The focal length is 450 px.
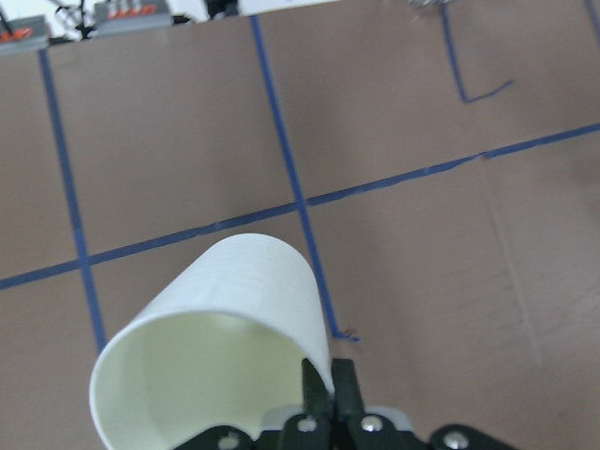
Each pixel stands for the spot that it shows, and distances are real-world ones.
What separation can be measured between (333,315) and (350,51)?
340 millimetres

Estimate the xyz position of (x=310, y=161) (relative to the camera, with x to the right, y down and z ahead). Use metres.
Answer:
(0.013, -0.083, 0.588)

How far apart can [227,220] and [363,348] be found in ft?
0.74

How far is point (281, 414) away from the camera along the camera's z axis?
0.13 meters

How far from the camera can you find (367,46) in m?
0.59

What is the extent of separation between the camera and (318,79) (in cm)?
59.5

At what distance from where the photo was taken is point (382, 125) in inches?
23.83

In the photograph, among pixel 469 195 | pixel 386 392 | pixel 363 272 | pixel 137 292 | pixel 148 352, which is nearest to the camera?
pixel 148 352

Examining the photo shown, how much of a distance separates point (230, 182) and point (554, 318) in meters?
0.44

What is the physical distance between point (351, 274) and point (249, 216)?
147 millimetres

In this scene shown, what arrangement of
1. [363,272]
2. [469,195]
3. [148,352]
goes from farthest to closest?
[469,195] → [363,272] → [148,352]

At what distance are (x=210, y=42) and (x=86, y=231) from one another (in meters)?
0.29

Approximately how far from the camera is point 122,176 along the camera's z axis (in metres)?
0.52

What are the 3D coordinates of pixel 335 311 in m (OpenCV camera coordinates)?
(0.043, 0.104, 0.551)

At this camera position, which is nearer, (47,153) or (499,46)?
(47,153)

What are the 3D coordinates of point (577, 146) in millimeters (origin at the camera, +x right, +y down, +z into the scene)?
(370, -104, 605)

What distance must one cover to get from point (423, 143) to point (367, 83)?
0.357 feet

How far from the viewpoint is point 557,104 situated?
60.8 centimetres

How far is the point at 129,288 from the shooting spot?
0.49m

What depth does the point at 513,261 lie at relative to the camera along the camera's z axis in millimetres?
595

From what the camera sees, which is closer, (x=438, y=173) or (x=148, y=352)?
(x=148, y=352)

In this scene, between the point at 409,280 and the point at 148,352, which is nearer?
the point at 148,352

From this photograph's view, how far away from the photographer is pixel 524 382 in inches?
22.15
